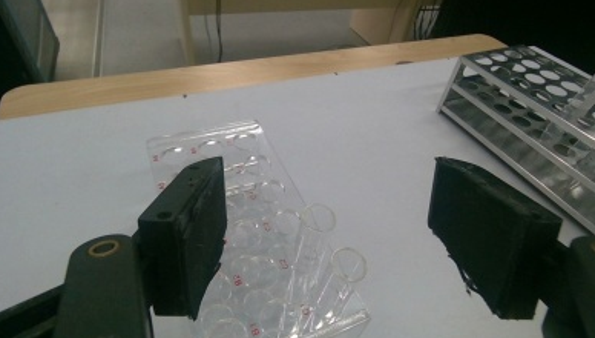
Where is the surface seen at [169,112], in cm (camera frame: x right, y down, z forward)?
(-13.8, -6.0, 35.9)

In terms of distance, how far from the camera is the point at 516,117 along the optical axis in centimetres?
33.4

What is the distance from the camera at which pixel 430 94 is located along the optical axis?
434 millimetres

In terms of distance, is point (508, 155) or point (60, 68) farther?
point (60, 68)

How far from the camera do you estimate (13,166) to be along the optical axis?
11.26 inches

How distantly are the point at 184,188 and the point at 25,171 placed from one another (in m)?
0.288

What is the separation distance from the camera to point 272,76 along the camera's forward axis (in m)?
0.472

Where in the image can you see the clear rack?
[223,154]

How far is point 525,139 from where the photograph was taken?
316 millimetres

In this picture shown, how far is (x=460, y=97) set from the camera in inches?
15.23

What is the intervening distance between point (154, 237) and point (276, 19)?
2446 millimetres

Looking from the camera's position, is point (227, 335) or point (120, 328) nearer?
point (120, 328)

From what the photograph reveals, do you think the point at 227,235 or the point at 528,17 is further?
the point at 528,17

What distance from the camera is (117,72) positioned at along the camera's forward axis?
65.65 inches

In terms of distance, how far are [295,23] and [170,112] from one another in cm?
210.7

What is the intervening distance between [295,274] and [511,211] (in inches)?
4.46

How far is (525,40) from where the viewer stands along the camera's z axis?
3.836 ft

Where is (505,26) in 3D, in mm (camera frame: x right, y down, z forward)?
(759, -518, 1224)
